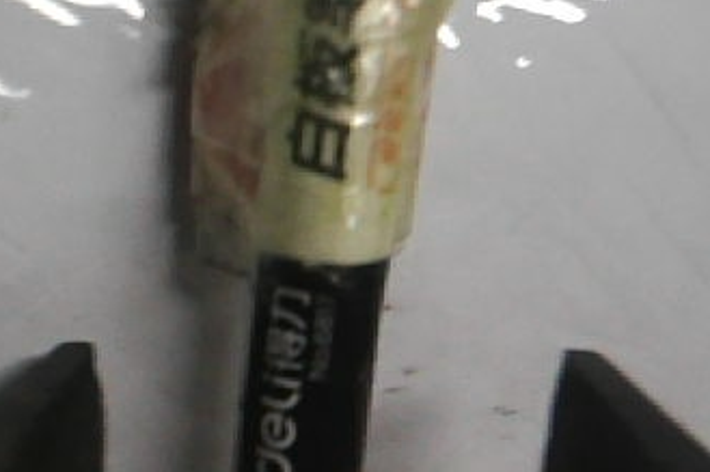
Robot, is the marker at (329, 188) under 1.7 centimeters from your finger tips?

No.

